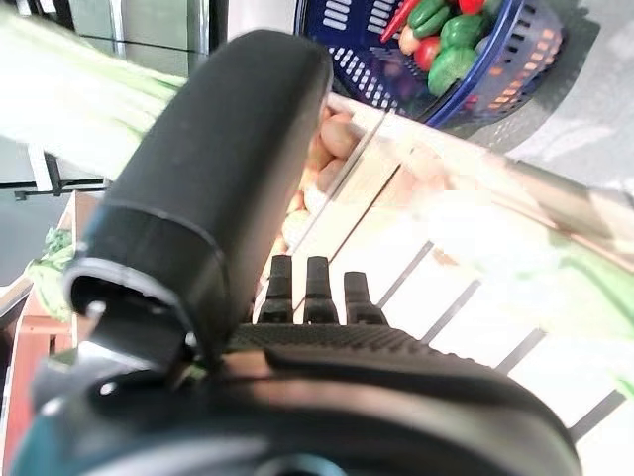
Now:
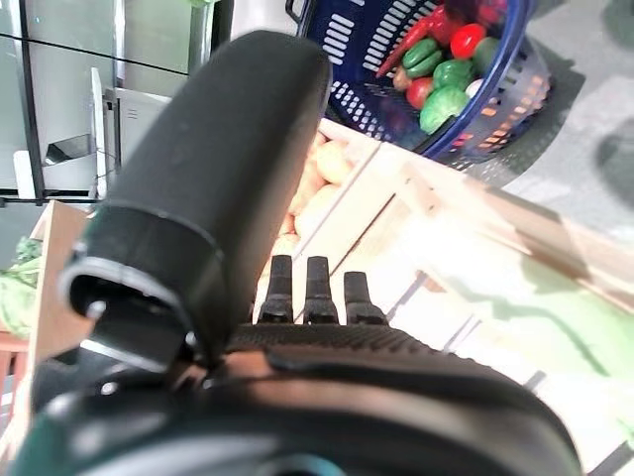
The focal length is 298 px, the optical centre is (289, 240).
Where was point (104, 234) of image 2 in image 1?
on the gripper
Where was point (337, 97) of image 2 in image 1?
[341, 66]
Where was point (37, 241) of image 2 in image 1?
[64, 231]
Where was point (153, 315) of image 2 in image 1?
on the gripper
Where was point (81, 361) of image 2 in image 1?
on the gripper
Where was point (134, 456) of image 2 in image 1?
on the gripper
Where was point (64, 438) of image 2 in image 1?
on the gripper
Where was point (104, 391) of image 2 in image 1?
on the gripper
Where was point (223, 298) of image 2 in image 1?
on the gripper
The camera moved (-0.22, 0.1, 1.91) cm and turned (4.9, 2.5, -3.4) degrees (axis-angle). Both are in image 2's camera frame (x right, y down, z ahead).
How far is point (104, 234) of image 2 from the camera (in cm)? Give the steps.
Match in image 1: it moves with the camera, so can't triangulate
Depth ≈ 5.3 cm
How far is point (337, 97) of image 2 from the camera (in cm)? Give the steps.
Match in image 1: (341, 66)
Lens distortion: small
Corrected for the turn = (341, 66) rotated by (-4.9, -2.5, 3.4) degrees = (335, 102)
Disparity in y = 102 − 97 = 5 px, too small to triangulate
Depth ≈ 65.2 cm
